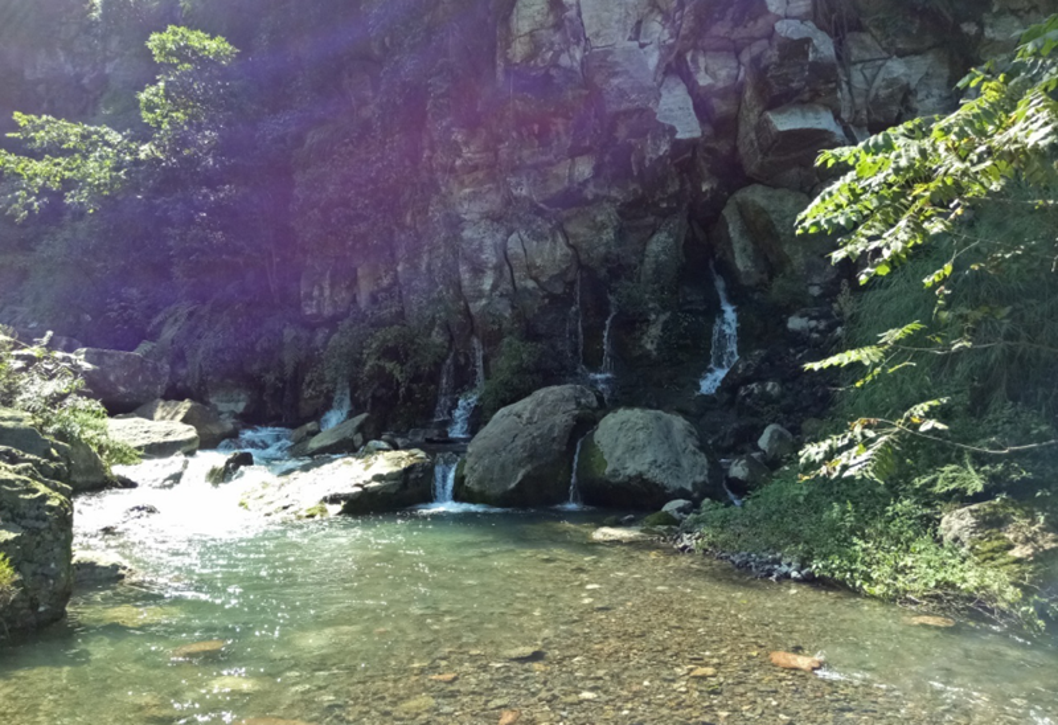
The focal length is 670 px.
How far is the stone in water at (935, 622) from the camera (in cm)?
501.2
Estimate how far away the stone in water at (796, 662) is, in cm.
424.2
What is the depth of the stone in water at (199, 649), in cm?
442.6
